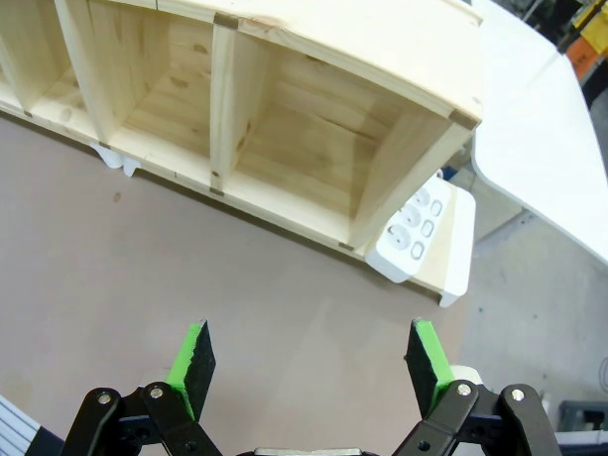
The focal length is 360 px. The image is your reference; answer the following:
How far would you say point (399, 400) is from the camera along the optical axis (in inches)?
18.47

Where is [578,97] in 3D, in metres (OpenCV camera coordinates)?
(1.155, -0.553, 1.129)

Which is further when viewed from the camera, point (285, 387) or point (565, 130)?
point (565, 130)

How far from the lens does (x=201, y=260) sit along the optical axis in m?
0.493

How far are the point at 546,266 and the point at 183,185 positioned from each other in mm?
2152

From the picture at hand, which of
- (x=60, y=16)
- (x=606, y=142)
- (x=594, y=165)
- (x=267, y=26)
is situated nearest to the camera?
(x=267, y=26)

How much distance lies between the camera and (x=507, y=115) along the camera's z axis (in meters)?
0.859

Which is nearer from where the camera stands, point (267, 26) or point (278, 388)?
point (267, 26)

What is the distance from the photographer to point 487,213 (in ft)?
5.960

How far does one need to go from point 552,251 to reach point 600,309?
25.26 inches

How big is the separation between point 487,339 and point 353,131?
148.0 centimetres

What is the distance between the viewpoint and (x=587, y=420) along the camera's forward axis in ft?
4.526

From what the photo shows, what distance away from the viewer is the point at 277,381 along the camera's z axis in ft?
1.469

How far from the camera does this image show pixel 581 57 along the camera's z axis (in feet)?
6.601

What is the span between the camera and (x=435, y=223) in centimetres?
50.2

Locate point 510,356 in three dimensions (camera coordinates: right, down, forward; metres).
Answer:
(1.052, 0.650, 1.546)

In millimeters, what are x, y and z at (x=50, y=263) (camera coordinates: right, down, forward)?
(-372, 50, 435)

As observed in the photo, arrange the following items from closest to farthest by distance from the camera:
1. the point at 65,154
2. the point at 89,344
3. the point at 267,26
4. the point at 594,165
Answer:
1. the point at 267,26
2. the point at 89,344
3. the point at 65,154
4. the point at 594,165

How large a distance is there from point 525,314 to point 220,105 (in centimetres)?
195.5

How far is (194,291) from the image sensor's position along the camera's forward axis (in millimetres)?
473

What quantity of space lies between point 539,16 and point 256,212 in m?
3.783

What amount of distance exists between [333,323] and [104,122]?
0.427m

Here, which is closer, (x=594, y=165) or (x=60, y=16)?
(x=60, y=16)
